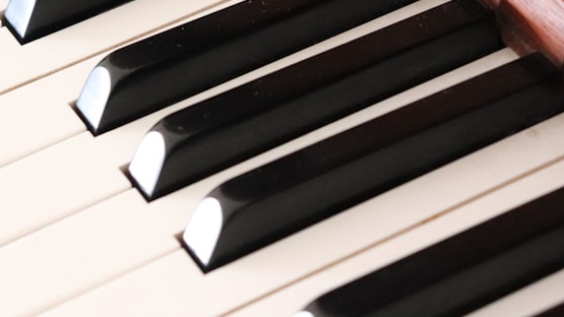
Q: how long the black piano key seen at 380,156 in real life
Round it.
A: 9 centimetres
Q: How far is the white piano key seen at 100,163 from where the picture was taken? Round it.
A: 49 centimetres
